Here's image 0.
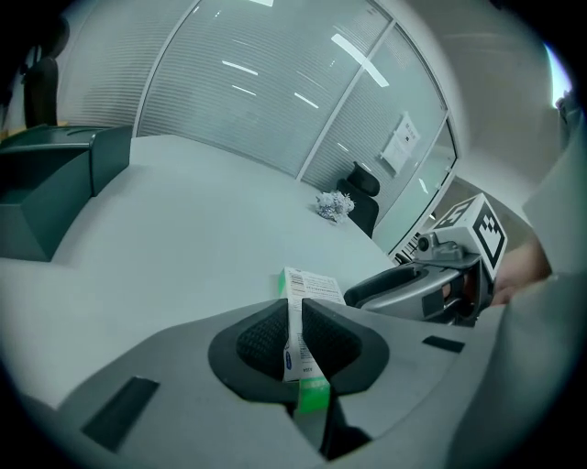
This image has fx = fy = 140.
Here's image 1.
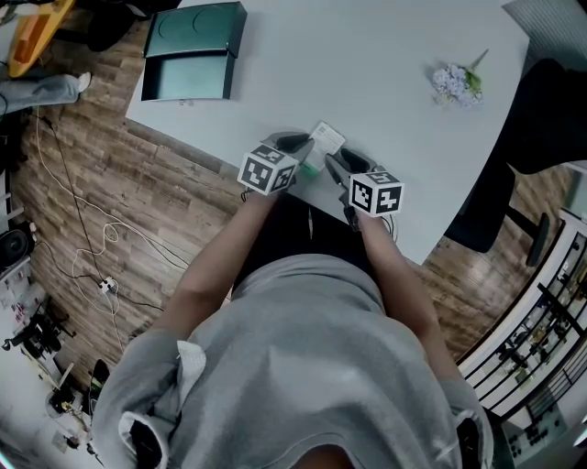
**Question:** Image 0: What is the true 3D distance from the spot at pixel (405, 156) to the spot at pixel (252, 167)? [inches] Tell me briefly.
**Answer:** Roughly 56.4 inches.

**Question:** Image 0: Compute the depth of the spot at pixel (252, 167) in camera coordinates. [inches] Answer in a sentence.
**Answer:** The camera is 24.7 inches from the spot at pixel (252, 167).

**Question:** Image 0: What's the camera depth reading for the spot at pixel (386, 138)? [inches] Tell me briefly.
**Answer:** Depth: 36.0 inches.

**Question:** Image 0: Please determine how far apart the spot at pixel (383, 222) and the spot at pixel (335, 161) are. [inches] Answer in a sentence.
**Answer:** I get 41.8 inches.

